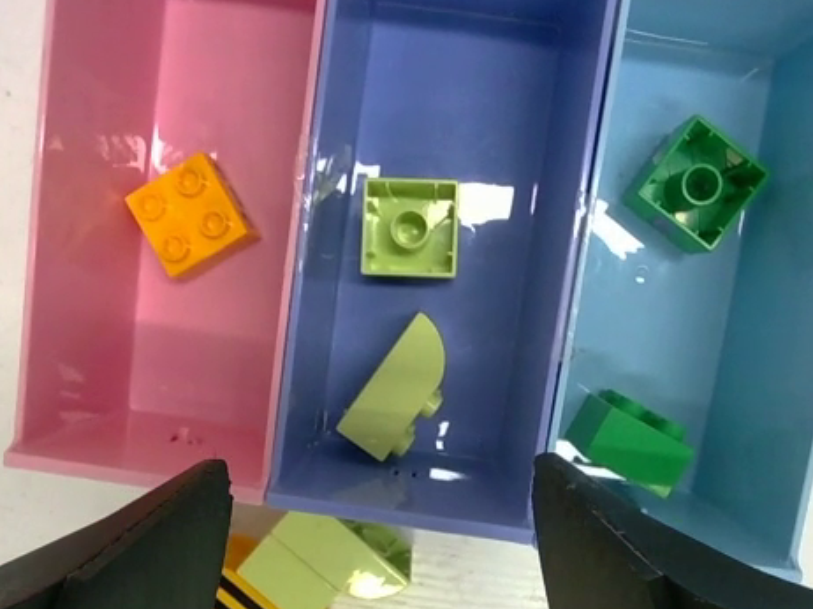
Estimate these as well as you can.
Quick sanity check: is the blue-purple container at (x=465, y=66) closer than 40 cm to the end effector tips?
yes
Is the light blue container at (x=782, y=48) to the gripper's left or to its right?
right
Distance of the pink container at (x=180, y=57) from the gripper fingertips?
18.4 cm
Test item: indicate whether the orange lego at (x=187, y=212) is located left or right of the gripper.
left
